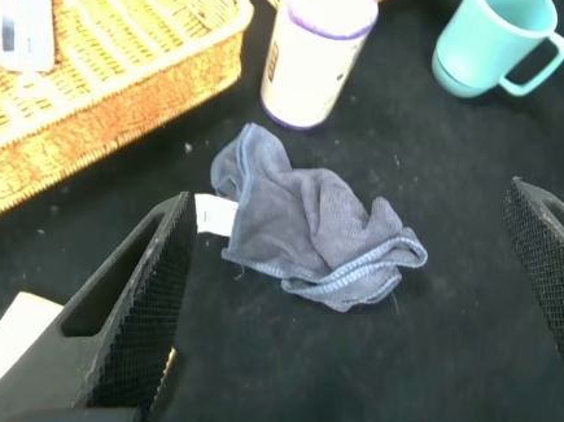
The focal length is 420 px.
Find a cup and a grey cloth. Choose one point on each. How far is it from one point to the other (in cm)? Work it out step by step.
Cup: at (493, 40), depth ~ 35.0 cm
Grey cloth: at (307, 237), depth ~ 28.2 cm
Difference in the image plane ~ 22.4 cm
Depth difference = 35.0 - 28.2 = 6.8 cm
Straight-line distance = sqrt(difference in the image plane**2 + depth difference**2) = sqrt(22.4**2 + 6.8**2) = 23.4 cm
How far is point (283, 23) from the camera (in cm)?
27.8
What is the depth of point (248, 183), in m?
0.269
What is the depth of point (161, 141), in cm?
32.5
